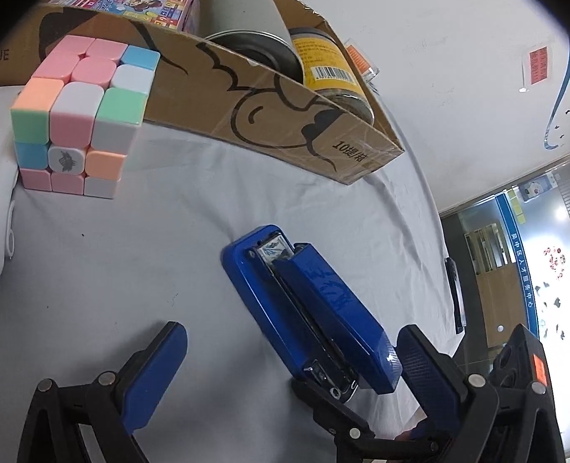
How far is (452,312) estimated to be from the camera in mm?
413

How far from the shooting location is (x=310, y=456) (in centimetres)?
11.8

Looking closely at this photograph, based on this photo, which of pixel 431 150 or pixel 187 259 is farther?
pixel 431 150

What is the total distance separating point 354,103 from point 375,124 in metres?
0.115

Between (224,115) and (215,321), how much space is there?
12.1 centimetres

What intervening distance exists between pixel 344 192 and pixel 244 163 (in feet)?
0.408

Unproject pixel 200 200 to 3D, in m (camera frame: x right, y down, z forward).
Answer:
(-0.050, -0.019, 0.144)

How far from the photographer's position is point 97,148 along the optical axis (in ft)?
0.240

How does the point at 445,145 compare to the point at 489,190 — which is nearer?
the point at 445,145

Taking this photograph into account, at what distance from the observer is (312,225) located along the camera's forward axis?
20.8 cm

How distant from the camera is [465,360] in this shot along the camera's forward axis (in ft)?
5.306

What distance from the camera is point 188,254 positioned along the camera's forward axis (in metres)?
0.127

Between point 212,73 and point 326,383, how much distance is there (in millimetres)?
187

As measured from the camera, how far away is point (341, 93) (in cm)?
15.4

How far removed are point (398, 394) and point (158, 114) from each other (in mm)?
299

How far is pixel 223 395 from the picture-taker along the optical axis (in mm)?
108

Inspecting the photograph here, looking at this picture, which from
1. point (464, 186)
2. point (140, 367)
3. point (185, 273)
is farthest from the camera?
point (464, 186)

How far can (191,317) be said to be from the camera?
0.378 feet

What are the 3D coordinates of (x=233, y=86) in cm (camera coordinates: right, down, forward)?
(-2.9, -8.2, 12.5)

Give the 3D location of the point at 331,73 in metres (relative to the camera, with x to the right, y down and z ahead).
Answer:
(0.032, -0.116, 0.159)

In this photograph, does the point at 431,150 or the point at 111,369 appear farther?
the point at 431,150

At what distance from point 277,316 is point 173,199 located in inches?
3.45

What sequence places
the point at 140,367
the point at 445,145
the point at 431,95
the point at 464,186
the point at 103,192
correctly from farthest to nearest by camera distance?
the point at 464,186 > the point at 445,145 > the point at 431,95 > the point at 103,192 > the point at 140,367
